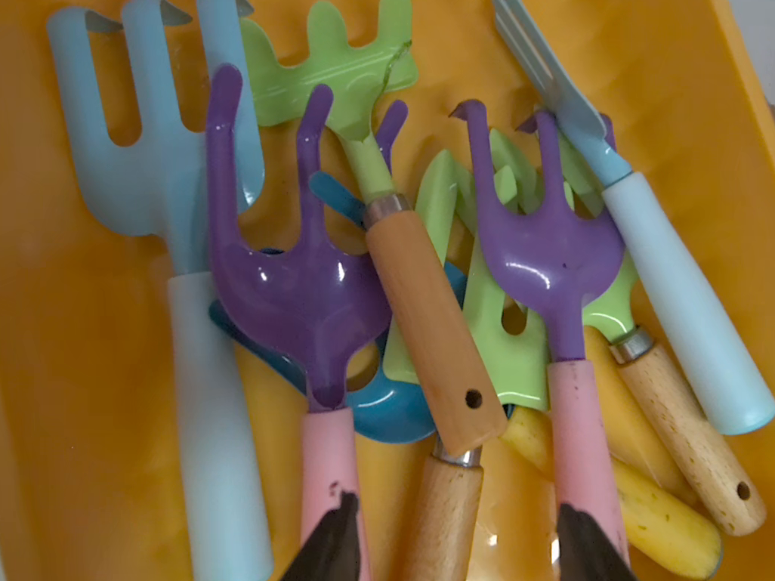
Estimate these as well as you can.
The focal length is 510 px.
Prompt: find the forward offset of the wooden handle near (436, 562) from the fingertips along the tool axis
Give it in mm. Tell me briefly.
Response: 54 millimeters or so.

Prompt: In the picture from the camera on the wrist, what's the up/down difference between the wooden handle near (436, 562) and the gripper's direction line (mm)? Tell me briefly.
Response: Moving 87 millimeters down aligns it.

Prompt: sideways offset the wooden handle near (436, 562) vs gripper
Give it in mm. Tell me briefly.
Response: Around 6 millimeters left.

